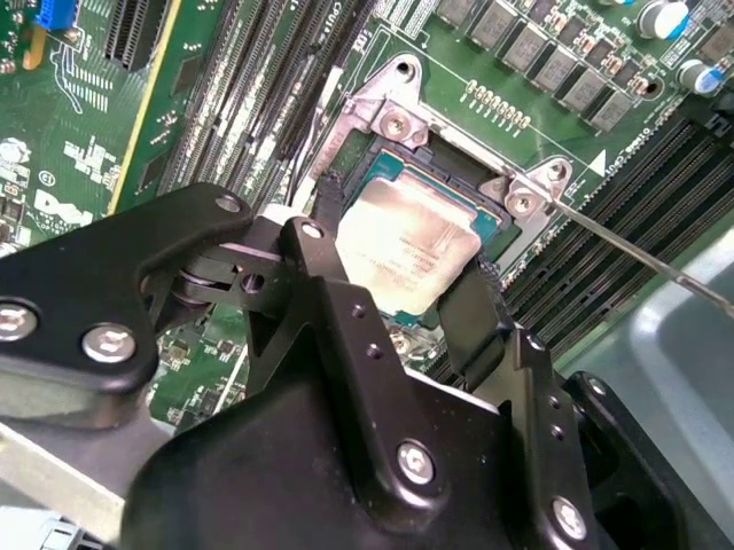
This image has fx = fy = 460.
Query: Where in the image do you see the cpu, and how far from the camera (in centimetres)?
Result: (413, 235), 14.5 cm
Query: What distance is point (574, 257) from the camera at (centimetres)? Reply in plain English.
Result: Along the camera's viewing axis, point (574, 257) is 15.7 cm out.
